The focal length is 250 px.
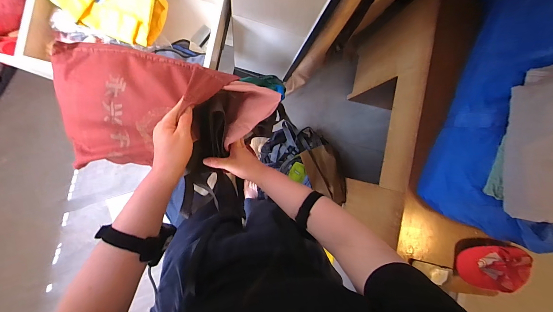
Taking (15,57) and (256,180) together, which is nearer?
(256,180)

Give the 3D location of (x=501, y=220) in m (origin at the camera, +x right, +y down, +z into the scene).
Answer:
(0.623, 0.177, 0.707)

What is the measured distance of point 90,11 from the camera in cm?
84.3

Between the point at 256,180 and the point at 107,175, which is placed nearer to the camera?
the point at 256,180

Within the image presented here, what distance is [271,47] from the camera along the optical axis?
3.756 feet

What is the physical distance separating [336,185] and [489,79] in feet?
2.55

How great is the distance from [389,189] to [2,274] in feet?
6.66

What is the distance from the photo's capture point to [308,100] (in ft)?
5.57

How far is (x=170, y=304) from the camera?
47.8 centimetres

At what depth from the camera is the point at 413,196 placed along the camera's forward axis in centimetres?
86.8

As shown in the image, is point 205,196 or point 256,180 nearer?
point 256,180

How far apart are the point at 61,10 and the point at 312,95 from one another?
49.80 inches

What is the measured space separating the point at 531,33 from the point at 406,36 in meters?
0.43

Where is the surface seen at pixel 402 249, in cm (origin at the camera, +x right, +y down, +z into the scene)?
(43.7, 32.2, 88.1)

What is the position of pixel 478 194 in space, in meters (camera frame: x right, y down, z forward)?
(0.576, 0.110, 0.726)

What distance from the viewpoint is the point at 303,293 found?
1.570ft

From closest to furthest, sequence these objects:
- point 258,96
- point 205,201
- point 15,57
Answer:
point 258,96 < point 205,201 < point 15,57

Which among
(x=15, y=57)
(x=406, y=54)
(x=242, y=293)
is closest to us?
(x=242, y=293)

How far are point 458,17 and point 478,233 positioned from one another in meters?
0.74

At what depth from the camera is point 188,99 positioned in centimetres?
44.1

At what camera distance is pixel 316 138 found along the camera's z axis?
4.634ft

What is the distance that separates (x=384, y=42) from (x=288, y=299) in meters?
1.20

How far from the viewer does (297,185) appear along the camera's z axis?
1.692 feet
